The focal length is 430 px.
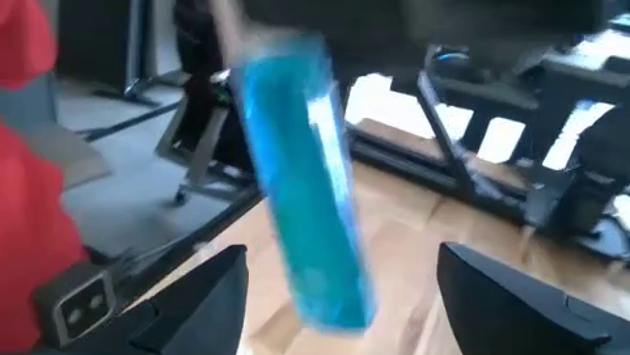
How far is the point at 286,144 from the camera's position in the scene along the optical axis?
0.100 metres

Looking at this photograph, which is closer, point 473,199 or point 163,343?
point 163,343

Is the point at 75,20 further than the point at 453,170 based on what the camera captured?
Yes

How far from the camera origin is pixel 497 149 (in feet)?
2.978

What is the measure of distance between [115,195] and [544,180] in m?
1.642

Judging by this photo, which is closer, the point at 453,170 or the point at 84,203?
the point at 453,170

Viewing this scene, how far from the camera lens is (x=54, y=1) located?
2415 mm

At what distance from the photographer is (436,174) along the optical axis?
2.033 feet

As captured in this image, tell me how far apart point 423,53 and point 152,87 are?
9.772ft

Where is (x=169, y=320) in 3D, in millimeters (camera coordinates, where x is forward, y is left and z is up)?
(66, 23, -22)

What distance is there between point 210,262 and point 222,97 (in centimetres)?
67.7

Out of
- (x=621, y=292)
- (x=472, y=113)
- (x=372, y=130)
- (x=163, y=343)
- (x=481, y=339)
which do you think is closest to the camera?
(x=163, y=343)

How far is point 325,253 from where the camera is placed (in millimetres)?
108

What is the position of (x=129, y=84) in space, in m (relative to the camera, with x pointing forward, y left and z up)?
(2.621, 1.155, 0.577)

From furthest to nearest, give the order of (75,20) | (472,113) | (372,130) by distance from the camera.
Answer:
(75,20)
(472,113)
(372,130)

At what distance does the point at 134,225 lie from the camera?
163.4 cm

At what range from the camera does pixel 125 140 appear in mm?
2154

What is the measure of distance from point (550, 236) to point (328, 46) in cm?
56.1

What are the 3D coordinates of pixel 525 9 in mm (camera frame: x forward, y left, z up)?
(104, -51, 41)

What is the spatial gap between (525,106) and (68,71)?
2.719 metres

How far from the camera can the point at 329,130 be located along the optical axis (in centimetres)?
9.9

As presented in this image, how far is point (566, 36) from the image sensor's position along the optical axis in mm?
101
